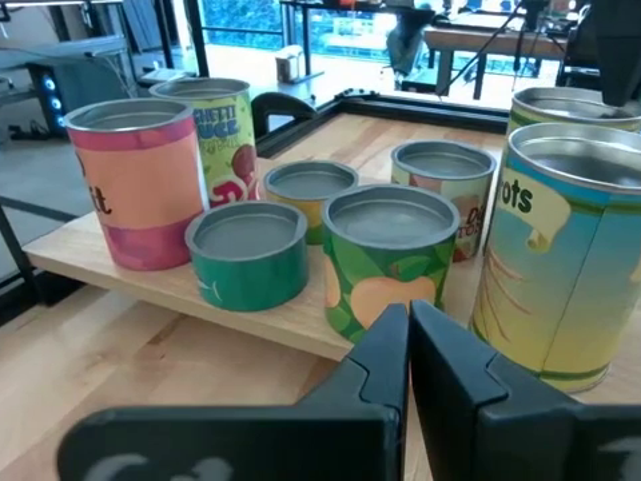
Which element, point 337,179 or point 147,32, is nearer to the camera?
point 337,179

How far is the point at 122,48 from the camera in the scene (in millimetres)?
3177

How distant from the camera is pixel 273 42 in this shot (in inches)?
169.23

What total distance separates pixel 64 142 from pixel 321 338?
133.35 inches

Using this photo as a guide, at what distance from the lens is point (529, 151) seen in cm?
17.2

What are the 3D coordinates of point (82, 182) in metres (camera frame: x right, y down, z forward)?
(-1.297, -0.318, 2.513)

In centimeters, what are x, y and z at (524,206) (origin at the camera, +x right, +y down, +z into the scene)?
(7.6, -1.3, 15.3)

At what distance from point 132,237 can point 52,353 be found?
0.300ft

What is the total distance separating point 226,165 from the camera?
30.5 centimetres

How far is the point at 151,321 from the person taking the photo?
0.30 metres

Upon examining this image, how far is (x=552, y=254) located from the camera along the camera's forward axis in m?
0.15

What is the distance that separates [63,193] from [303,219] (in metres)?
2.54

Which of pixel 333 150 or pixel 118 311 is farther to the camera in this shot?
pixel 333 150

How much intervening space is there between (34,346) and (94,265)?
0.208 feet

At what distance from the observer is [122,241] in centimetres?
26.1

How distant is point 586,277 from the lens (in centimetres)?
14.7

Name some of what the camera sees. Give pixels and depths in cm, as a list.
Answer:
- pink-orange can (136, 181): 23.9 cm
- green can (389, 261): 17.9 cm
- teal can (249, 254): 23.4 cm

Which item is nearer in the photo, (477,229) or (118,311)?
(477,229)
